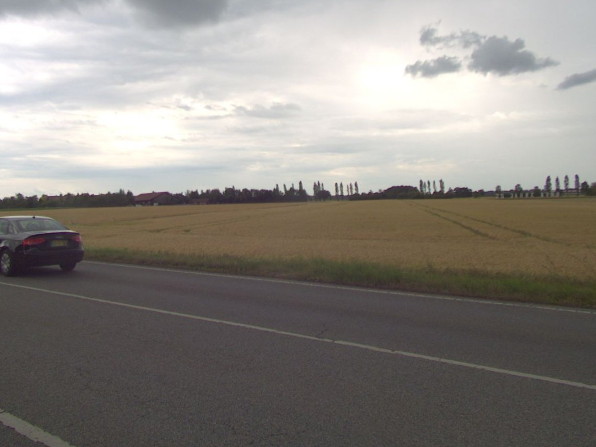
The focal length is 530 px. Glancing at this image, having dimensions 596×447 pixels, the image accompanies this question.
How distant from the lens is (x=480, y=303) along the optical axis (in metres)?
8.90

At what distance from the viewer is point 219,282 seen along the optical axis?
1124 centimetres

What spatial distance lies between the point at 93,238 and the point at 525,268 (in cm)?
1030

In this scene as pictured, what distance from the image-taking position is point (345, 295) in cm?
967

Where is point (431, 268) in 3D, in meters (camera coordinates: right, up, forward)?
(3.31, -1.09, 13.85)

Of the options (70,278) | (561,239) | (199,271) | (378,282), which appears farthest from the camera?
(561,239)

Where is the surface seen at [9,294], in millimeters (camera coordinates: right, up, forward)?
(-5483, -1319, 9415)

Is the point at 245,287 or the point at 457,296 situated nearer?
the point at 457,296

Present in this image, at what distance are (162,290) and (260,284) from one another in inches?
81.3

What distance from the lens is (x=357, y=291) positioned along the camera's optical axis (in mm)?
10133

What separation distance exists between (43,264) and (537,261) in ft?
39.9

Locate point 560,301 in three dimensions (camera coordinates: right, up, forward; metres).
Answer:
(4.03, -1.18, 8.87)

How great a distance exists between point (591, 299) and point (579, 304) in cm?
22

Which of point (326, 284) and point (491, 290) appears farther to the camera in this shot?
point (326, 284)

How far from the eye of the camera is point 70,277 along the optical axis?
1194cm

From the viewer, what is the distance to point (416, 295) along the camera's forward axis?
9790mm

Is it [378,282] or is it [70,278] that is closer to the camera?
[378,282]

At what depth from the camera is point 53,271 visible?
10503 mm

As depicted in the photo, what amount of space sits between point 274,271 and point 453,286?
405cm

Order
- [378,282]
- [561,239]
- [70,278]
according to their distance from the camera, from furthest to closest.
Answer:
[561,239] > [70,278] > [378,282]

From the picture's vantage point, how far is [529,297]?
9.13 meters

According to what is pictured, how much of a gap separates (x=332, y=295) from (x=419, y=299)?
150 centimetres

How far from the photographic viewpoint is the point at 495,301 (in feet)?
30.0
